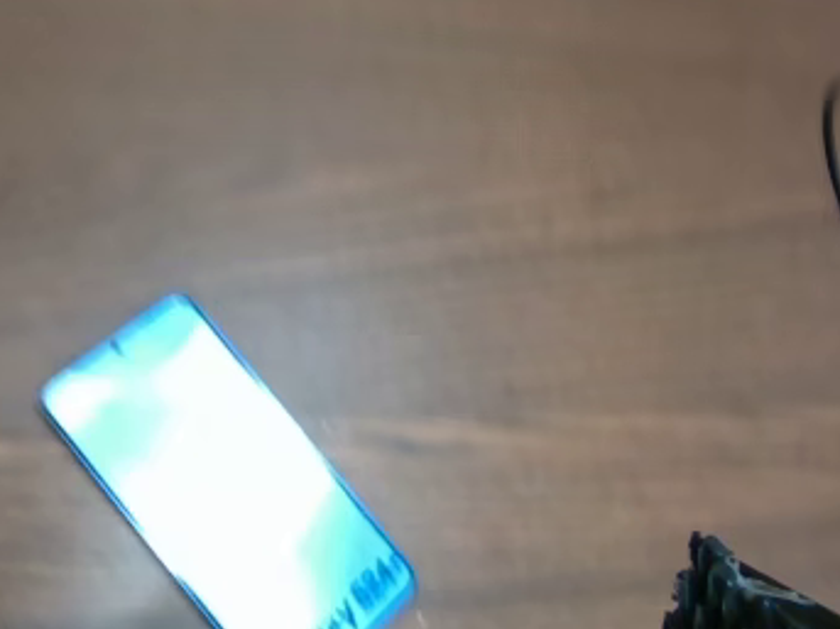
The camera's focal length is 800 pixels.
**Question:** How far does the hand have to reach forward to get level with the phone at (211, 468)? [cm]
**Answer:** About 18.8 cm

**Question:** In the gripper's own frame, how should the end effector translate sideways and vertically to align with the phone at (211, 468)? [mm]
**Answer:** Left: 39 mm; down: 127 mm

